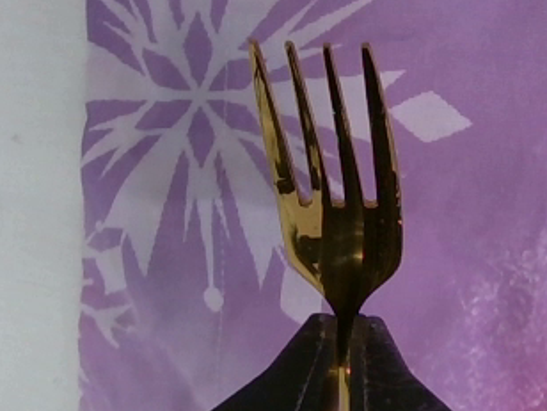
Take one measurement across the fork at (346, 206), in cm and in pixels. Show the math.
Actual span ≈ 2.3 cm
Edges: (281, 219), (398, 197)
Span in pixels = √((398 − 281)² + (219 − 197)²) = 119 px
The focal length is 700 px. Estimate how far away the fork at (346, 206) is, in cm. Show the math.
Distance = focal length × actual span / span in pixels = 700 × 2.3 / 119 = 13.5 cm
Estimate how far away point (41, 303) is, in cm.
20.4
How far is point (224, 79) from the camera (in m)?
0.169
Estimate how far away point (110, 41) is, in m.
0.172
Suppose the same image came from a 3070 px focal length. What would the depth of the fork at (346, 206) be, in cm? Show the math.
Distance = focal length × actual span / span in pixels = 3070 × 2.3 / 119 = 59.3 cm
